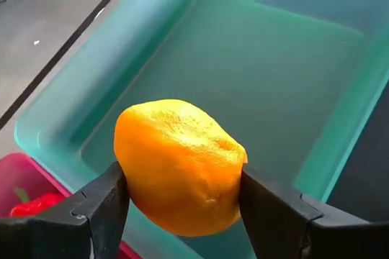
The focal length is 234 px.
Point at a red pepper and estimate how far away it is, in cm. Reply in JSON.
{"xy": [36, 205], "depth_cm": 13.6}
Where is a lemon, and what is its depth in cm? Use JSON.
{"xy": [178, 165], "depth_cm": 8.4}
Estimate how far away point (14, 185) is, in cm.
15.0
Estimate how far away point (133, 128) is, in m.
0.093
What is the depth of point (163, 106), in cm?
9.9
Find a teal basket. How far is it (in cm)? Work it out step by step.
Pixel: (277, 86)
Opposite edges: (45, 89), (376, 101)
Apparent size = √((376 - 45)² + (101 - 89)²) = 331 px
True size ≈ 24.4 cm
Distance = focal length × true size / apparent size = 234 × 24.4 / 331 = 17.2 cm
